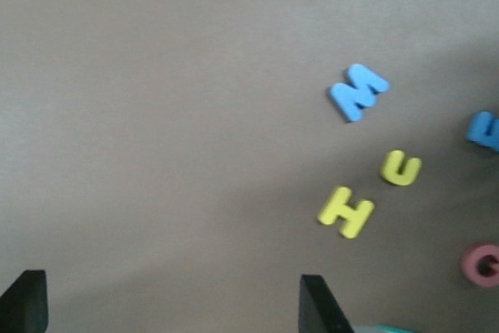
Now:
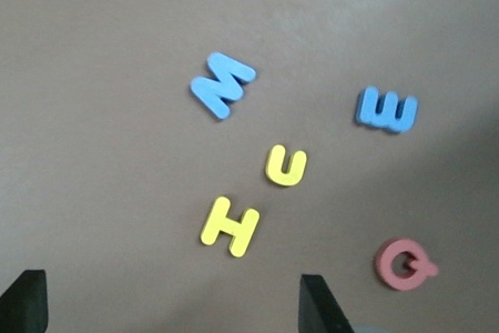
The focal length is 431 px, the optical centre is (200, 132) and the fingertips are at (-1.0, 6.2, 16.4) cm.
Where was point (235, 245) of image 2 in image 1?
[348, 228]
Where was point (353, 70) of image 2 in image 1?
[472, 94]
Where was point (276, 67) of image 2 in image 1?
[406, 82]
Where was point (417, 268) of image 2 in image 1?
[498, 270]
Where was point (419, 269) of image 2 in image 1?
out of view
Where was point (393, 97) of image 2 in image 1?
out of view
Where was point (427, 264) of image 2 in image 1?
out of view
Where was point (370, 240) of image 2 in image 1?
[462, 241]
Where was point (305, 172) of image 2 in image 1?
[417, 176]
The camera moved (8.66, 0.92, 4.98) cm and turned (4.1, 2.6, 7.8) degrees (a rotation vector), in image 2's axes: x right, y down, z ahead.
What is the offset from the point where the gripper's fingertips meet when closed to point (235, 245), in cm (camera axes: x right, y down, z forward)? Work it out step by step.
Same point in image 1: (348, 228)
Lens distortion: small
Corrected for the turn = (348, 228) rotated by (-4.1, -2.6, -7.8) degrees = (342, 239)
Shift in x = 342 - 235 = 107 px
Pixels from centre = 342 - 200 = 142 px
Depth = (focal length * move right - pixels from centre * move ahead) / shift = (431 * 8.66 - 142 * 4.98) / 107 = (3732.46 - 707.16) / 107 = 3025.3 / 107 = 28.3 cm
Right of the camera = (x - centre x) * depth / focal length = (235 - 200) * 28.3 / 431 = 2.3 cm
Down from the camera = (y - centre y) * depth / focal length = (245 - 132) * 28.3 / 431 = 7.4 cm
Offset = (right, down, depth) - fingertips = (2.3, 7.4, 28.3) - (-1.0, 6.2, 16.4) = (3.3, 1.2, 11.9) cm
Is that point where the fingertips would close? no
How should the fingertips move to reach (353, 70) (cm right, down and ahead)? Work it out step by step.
Same point in image 1: (472, 94)
Lens distortion: small
Corrected for the turn = (472, 94) rotated by (-4.1, -2.6, -7.8) degrees = (439, 91)
Shift in x = 439 - 353 = 86 px
Pixels from centre = 439 - 200 = 239 px
Depth = (focal length * move right - pixels from centre * move ahead) / shift = (431 * 8.66 - 239 * 4.98) / 86 = (3732.46 - 1190.22) / 86 = 2542.24 / 86 = 29.6 cm
Right of the camera = (x - centre x) * depth / focal length = (353 - 200) * 29.6 / 431 = 10.5 cm
Down from the camera = (y - centre y) * depth / focal length = (70 - 132) * 29.6 / 431 = -4.3 cm
Offset = (right, down, depth) - fingertips = (10.5, -4.3, 29.6) - (-1.0, 6.2, 16.4) = (11.5, -10.5, 13.2) cm
Is that point where the fingertips would close? no
